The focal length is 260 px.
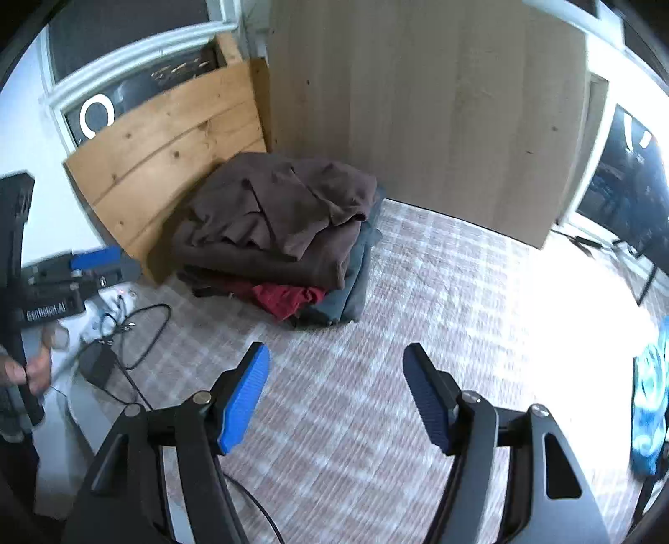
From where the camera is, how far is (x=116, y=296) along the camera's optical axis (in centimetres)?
29.6

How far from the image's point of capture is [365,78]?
0.322m

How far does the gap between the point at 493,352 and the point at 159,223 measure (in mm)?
512

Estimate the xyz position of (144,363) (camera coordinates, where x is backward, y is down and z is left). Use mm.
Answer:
(-274, 118, 266)

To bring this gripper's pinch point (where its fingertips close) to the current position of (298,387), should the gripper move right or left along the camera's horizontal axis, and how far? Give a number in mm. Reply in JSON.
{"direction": "left", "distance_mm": 40}

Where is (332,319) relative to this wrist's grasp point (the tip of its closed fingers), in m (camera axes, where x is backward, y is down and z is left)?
(-0.142, 0.007, 0.004)

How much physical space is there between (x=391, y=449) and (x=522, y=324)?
0.238 meters

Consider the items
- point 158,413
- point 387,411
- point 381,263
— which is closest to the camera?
point 158,413

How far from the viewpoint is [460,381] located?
24.5cm

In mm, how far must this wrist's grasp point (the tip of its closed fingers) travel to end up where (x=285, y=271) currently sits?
145

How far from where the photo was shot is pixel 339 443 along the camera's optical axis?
21.9cm

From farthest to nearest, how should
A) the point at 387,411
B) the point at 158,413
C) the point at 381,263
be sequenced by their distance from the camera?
the point at 381,263, the point at 387,411, the point at 158,413

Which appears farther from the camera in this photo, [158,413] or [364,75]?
[364,75]

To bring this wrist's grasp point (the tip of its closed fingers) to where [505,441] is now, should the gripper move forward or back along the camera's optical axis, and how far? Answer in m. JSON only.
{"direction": "back", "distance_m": 0.072}

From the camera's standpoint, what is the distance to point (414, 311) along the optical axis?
0.300m

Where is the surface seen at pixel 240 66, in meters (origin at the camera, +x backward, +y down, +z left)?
(-0.355, -0.419, 0.188)

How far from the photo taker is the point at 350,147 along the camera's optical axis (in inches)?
16.57

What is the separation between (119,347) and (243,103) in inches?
19.60

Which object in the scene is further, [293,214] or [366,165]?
[366,165]

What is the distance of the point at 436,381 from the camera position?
0.082 m

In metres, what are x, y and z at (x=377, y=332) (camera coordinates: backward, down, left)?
(-0.289, 0.061, -0.049)

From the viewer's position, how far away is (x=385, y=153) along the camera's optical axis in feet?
1.299

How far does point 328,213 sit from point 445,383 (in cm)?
23.2

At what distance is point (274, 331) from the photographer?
0.978ft

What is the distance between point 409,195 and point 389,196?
38 millimetres

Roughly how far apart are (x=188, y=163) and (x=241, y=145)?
0.129 metres
